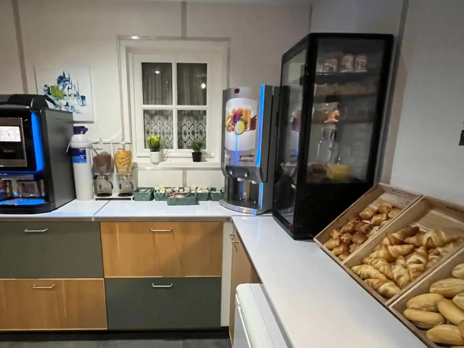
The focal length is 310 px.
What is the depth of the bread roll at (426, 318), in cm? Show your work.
Endpoints: (403, 315), (445, 322)
Physical span ≈ 11.6 cm
Span in pixels = √((445 - 403)² + (322 - 315)²) = 43 px
Distance = focal length × physical span / span in pixels = 310 × 11.6 / 43 = 83.6 cm
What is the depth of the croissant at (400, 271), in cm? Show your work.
Endpoints: (396, 260), (408, 284)
Physical span ≈ 8.8 cm
Span in pixels = √((408 - 396)² + (284 - 260)²) = 27 px
Distance = focal length × physical span / span in pixels = 310 × 8.8 / 27 = 101.0 cm
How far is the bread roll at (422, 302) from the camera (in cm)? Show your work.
Endpoints: (406, 308), (443, 297)
Physical span ≈ 11.0 cm
Span in pixels = √((443 - 406)² + (308 - 297)²) = 39 px
Distance = focal length × physical span / span in pixels = 310 × 11.0 / 39 = 87.4 cm
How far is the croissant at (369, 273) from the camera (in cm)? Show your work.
Endpoints: (351, 267), (387, 278)
Physical span ≈ 13.5 cm
Span in pixels = √((387 - 351)² + (278 - 267)²) = 38 px
Distance = focal length × physical span / span in pixels = 310 × 13.5 / 38 = 110.1 cm
